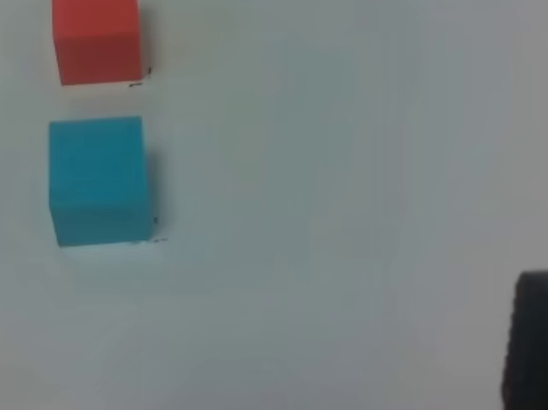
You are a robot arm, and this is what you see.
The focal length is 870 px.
After a top-bottom mirror of this image, would the loose blue block seen at (97,177) sit in the left or right half?
left
Rotate this image 180 degrees: would the loose red block seen at (97,23) then appear higher than the loose blue block seen at (97,177)?
no
